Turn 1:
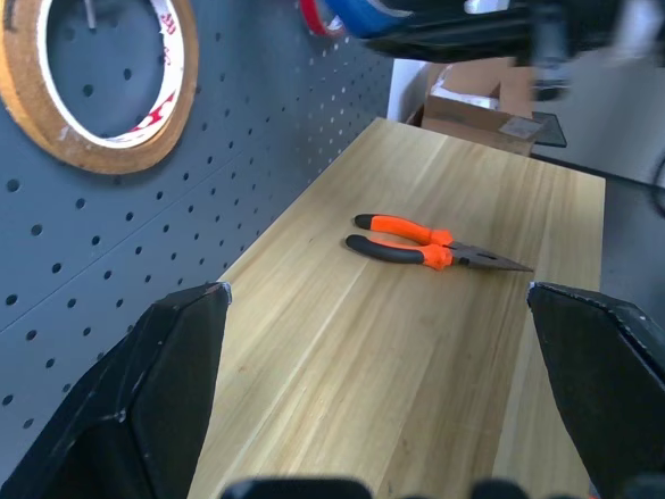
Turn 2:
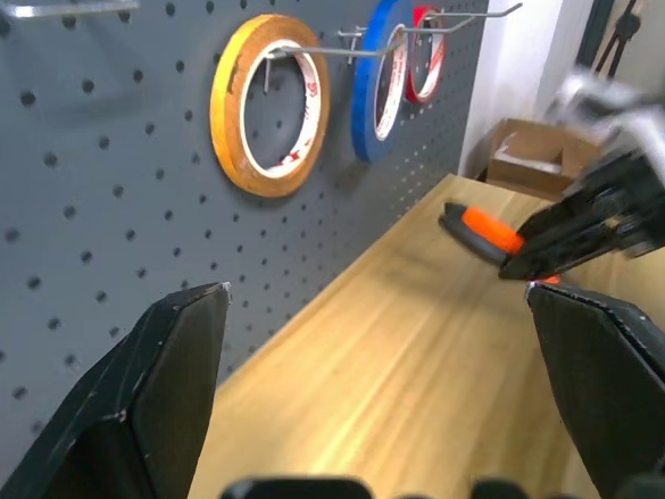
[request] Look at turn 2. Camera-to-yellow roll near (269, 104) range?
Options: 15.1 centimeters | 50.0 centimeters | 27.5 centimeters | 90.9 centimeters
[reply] 27.5 centimeters
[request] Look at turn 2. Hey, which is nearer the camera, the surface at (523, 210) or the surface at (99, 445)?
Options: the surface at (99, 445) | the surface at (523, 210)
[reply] the surface at (99, 445)
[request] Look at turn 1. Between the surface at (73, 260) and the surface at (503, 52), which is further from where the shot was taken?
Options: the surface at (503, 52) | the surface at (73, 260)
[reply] the surface at (73, 260)
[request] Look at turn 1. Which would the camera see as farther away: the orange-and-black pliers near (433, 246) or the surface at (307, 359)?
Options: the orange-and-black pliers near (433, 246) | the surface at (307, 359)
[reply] the orange-and-black pliers near (433, 246)
